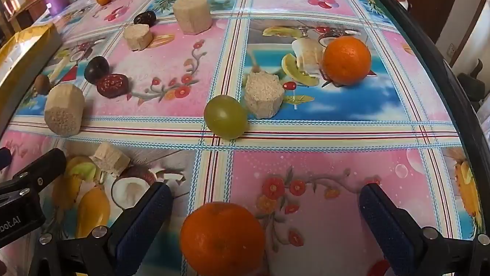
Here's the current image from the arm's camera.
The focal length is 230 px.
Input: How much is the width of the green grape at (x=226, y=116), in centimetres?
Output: 2.7 cm
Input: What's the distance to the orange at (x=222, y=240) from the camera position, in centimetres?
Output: 7.4 cm
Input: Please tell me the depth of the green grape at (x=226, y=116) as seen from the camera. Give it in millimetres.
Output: 121 mm
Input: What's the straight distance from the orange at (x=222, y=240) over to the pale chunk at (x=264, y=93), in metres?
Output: 0.085 m
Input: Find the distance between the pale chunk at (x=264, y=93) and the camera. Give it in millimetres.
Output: 133 mm
